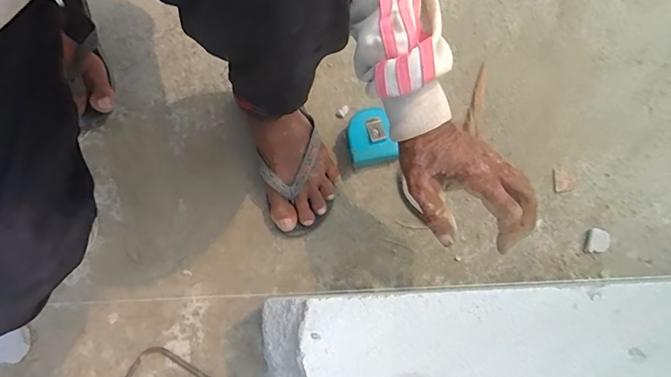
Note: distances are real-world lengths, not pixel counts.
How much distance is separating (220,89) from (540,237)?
0.52 metres

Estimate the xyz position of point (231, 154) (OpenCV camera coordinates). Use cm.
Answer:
(-15.1, -4.9, 62.2)

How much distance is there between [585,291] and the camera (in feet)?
1.27

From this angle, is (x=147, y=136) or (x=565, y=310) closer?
(x=565, y=310)

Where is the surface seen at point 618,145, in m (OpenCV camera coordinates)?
(0.416, -0.063, 0.630)

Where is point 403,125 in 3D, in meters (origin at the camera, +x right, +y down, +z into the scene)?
(0.064, -0.060, 0.403)

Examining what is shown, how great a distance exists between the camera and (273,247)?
1.954 feet

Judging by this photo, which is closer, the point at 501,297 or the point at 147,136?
the point at 501,297

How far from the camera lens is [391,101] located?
40.7 cm

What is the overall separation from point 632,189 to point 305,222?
1.555 ft

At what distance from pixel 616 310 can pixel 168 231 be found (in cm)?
53.5

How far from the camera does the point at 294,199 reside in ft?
1.89

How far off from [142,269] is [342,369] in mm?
347

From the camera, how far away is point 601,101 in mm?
645

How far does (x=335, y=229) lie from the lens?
23.65 inches

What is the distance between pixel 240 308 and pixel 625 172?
58.2 centimetres

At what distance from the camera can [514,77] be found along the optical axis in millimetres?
651

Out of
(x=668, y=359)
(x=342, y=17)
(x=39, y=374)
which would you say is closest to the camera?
(x=342, y=17)

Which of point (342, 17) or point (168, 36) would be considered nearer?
point (342, 17)

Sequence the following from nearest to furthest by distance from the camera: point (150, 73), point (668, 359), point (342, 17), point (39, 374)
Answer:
point (342, 17) → point (668, 359) → point (39, 374) → point (150, 73)

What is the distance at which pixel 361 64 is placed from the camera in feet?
1.34

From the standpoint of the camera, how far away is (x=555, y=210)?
0.61 metres

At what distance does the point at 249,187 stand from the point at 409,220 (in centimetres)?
23.2
